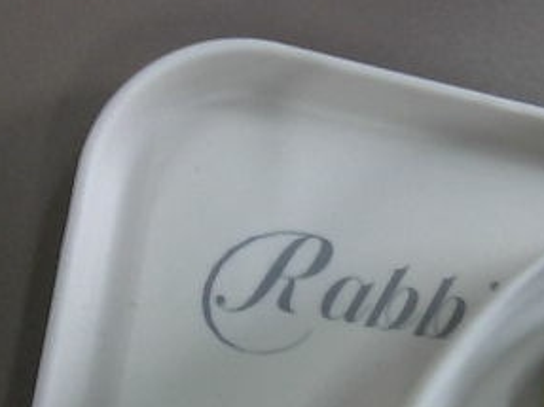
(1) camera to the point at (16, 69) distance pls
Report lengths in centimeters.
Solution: 18.9 centimeters
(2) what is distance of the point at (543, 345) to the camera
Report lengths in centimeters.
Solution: 17.7 centimeters
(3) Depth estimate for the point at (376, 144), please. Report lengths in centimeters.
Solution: 20.3 centimeters
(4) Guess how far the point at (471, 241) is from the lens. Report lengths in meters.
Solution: 0.204 meters
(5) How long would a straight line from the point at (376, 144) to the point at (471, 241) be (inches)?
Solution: 1.2 inches
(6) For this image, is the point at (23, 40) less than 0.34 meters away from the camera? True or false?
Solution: True
